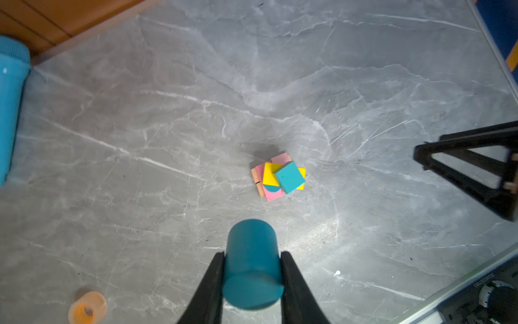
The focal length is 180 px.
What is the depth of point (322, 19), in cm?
35.2
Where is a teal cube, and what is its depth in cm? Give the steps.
Location: (288, 176)
Edge pixels: (282, 166), (296, 188)
Apparent size = sqrt((296 - 282)^2 + (188 - 166)^2) = 26 px
Actual size ≈ 3.3 cm
Depth = focal length * actual size / apparent size = 180 * 3.3 / 26 = 22.8 cm
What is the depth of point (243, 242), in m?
0.091
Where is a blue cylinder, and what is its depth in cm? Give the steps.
Location: (252, 278)
Edge pixels: (224, 264), (279, 264)
Apparent size = 279 - 224 = 55 px
Actual size ≈ 2.6 cm
Depth = focal length * actual size / apparent size = 180 * 2.6 / 55 = 8.5 cm
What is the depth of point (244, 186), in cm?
33.8
